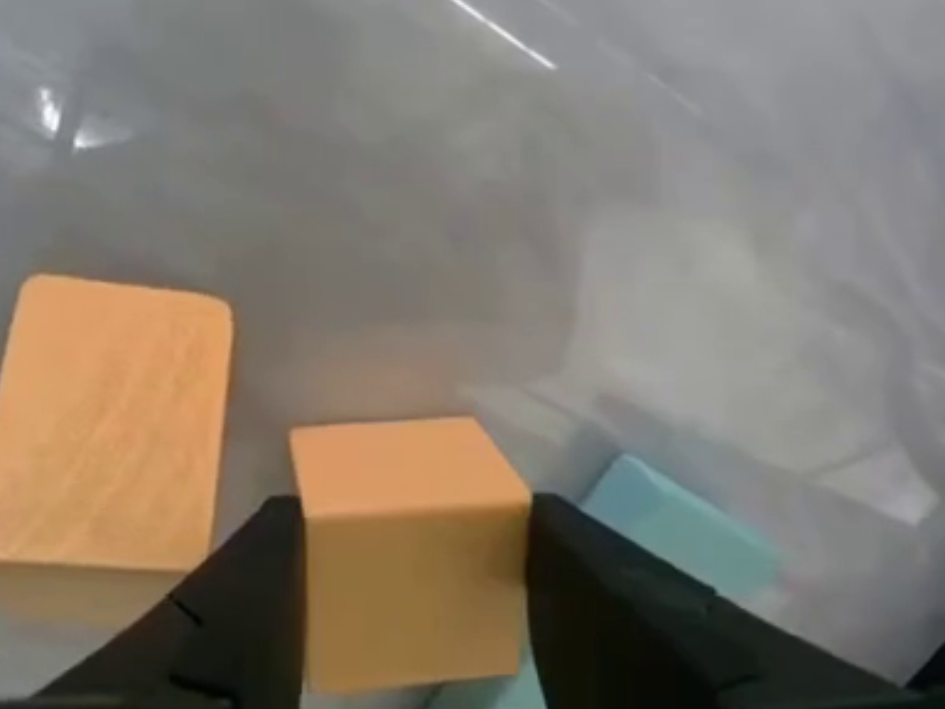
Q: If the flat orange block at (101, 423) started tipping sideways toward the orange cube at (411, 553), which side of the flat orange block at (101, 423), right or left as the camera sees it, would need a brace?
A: right
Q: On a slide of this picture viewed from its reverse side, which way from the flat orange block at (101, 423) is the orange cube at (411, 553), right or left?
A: left
